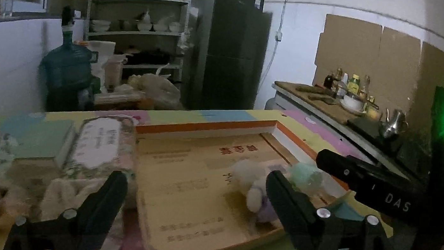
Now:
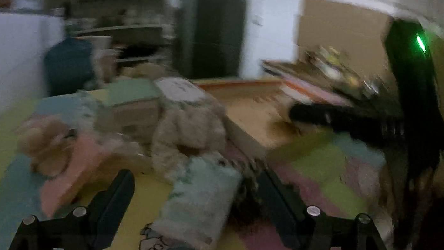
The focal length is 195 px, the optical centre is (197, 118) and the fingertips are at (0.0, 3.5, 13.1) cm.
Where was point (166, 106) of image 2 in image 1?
[65, 167]
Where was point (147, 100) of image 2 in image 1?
[45, 159]
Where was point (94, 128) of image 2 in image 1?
[6, 176]
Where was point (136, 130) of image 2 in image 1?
[43, 184]
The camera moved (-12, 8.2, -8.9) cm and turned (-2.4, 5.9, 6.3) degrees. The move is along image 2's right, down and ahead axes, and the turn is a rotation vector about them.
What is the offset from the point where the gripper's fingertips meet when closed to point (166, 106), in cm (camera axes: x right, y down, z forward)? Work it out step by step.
In image 1: (65, 167)
Lens distortion: too large to triangulate
Estimated depth ≈ 25.5 cm
Right of the camera = (x - centre x) * depth / focal length = (166 - 197) * 25.5 / 195 = -4.1 cm
Down from the camera = (y - centre y) * depth / focal length = (106 - 118) * 25.5 / 195 = -1.6 cm
From the fingertips = (right, down, depth) - fingertips = (-4.1, -1.6, 25.5) - (0.0, 3.5, 13.1) = (-4.1, -5.1, 12.4) cm
Would closing now pinch that exact spot? no
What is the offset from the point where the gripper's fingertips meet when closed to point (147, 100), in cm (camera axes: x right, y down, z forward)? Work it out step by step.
In image 1: (45, 159)
Lens distortion: too large to triangulate
Estimated depth ≈ 23.7 cm
Right of the camera ≈ -6.3 cm
Down from the camera ≈ -2.2 cm
From the fingertips = (right, down, depth) - fingertips = (-6.3, -2.2, 23.7) - (0.0, 3.5, 13.1) = (-6.3, -5.7, 10.6) cm
Would closing now pinch that exact spot? no
